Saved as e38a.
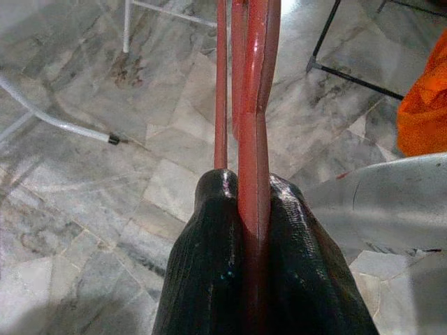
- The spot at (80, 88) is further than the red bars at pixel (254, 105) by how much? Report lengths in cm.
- Just about 97.9 cm.
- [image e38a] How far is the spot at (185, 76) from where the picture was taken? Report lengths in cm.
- Roughly 112.8 cm.
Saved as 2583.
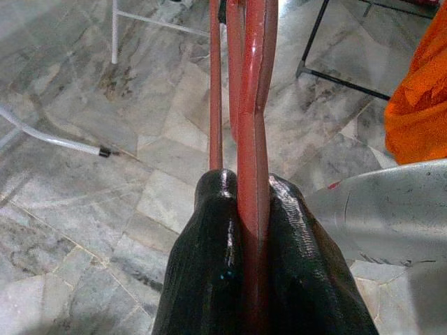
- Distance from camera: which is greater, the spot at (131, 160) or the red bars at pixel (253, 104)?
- The spot at (131, 160), it's more distant.
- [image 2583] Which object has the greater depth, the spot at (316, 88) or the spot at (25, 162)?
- The spot at (316, 88) is further.
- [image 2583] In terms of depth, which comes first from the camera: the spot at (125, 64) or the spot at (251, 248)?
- Should be the spot at (251, 248).
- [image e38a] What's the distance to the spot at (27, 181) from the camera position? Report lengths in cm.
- Estimated at 87.5 cm.
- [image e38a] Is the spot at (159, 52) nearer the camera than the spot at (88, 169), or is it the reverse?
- Going with the spot at (88, 169).
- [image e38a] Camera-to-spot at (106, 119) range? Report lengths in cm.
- The depth is 99.8 cm.
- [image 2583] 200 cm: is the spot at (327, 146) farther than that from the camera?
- no
